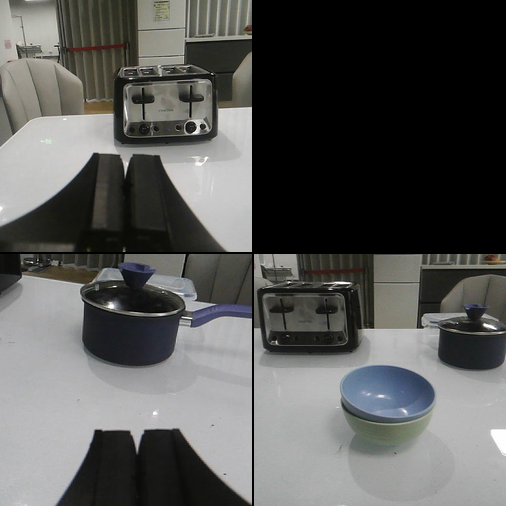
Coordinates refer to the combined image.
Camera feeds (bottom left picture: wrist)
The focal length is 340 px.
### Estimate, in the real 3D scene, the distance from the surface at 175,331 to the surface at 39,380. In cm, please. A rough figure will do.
23 cm

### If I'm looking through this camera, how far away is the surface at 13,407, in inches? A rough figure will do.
16 in

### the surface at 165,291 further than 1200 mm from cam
no

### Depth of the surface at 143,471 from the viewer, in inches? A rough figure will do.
4 in

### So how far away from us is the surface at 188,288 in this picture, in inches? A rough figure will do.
28 in

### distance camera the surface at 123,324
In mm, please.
497 mm

